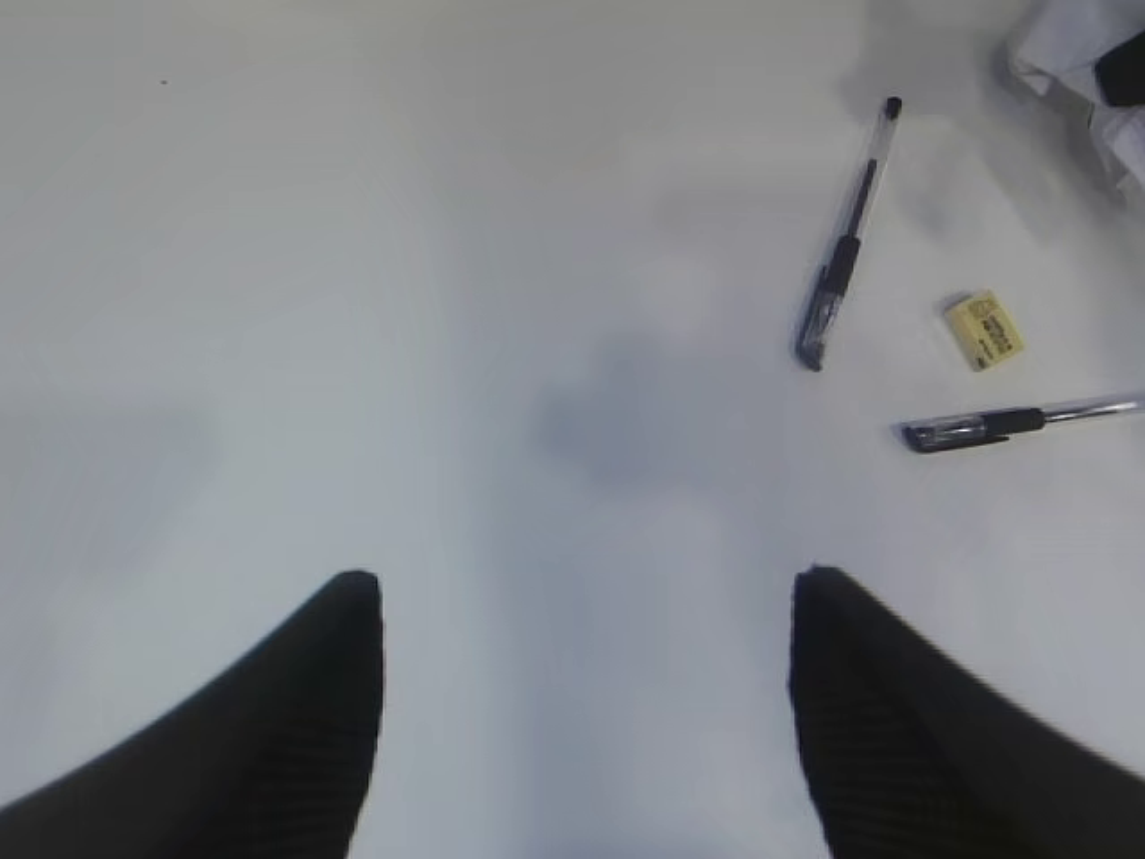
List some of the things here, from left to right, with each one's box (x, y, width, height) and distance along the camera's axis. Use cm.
1. black pen: [796, 97, 106, 275], 39.9 cm
2. black pen: [900, 392, 245, 61], 39.6 cm
3. small yellow block: [945, 292, 78, 78], 40.5 cm

